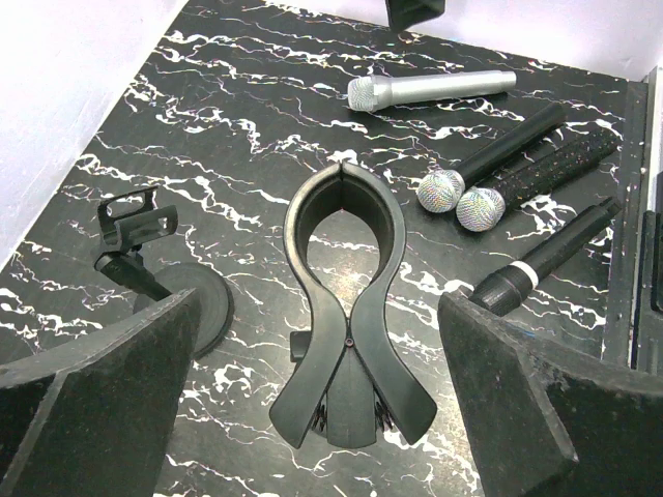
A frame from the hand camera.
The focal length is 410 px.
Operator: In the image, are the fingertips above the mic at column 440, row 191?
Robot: No.
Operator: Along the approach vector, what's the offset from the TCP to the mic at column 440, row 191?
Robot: Estimated 27.5 cm.
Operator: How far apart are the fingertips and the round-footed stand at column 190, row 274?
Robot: I'd put it at 36.0 cm.
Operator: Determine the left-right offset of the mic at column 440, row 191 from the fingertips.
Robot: Probably 13.7 cm right.
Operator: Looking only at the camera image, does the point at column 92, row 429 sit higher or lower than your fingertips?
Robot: The point at column 92, row 429 is lower in the camera image.
